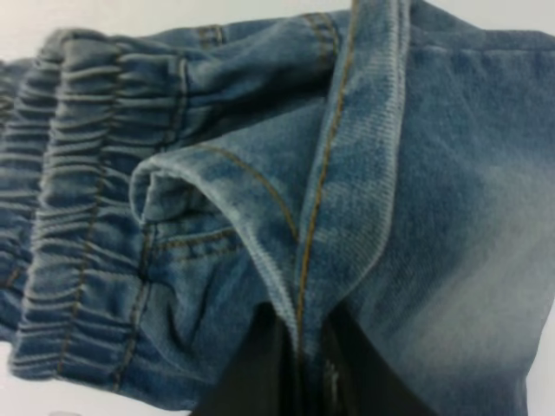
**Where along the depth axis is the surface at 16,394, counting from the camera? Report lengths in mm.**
218 millimeters

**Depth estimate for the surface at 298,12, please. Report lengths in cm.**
23.1 centimeters

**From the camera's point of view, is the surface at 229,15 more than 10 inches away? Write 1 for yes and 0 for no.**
0

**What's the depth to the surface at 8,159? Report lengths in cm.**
18.1 centimeters

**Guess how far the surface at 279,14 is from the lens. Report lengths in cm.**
22.8 centimeters

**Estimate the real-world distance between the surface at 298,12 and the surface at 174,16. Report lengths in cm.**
5.4 centimeters

